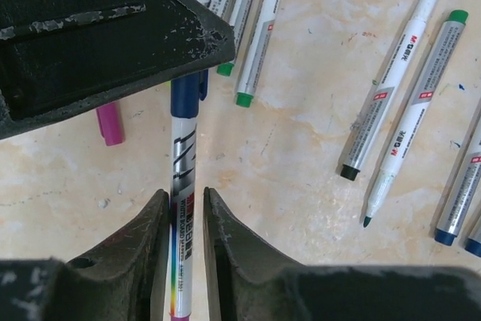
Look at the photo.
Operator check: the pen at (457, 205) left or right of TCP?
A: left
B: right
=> B
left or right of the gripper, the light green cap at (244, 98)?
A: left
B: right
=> B
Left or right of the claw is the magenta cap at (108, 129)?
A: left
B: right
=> A
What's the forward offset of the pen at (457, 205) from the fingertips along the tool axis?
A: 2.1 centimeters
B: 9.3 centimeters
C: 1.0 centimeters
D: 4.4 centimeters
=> A
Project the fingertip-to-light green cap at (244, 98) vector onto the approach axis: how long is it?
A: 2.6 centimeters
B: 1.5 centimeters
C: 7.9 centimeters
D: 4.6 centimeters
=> C
